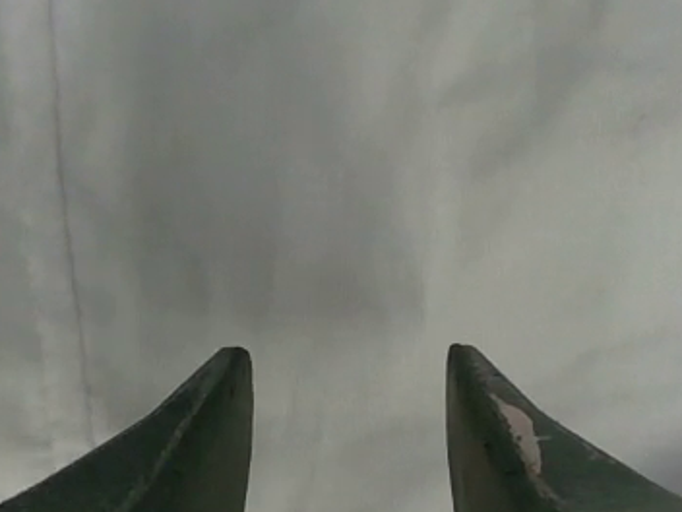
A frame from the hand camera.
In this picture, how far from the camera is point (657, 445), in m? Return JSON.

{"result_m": 0.184}

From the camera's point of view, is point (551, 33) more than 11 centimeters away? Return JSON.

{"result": true}

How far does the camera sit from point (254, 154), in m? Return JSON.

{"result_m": 0.147}

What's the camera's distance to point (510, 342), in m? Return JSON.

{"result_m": 0.169}

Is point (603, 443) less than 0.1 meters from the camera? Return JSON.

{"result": false}

